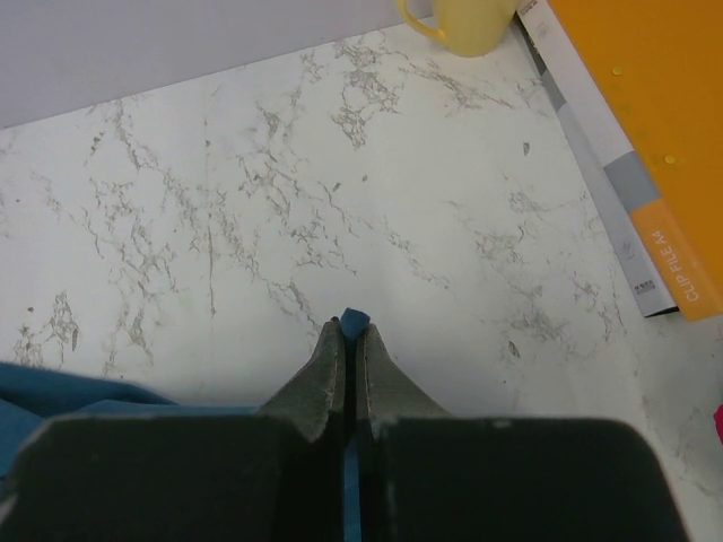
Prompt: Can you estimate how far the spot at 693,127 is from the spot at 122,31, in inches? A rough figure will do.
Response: Straight line: 20 inches.

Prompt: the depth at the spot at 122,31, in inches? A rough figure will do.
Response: The camera is 16 inches from the spot at 122,31.

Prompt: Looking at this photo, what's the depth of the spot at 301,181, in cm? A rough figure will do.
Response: 41 centimetres.

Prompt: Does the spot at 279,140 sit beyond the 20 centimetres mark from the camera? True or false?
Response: true

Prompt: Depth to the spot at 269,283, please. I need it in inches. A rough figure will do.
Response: Around 15 inches.

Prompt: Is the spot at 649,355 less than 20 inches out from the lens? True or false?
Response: true

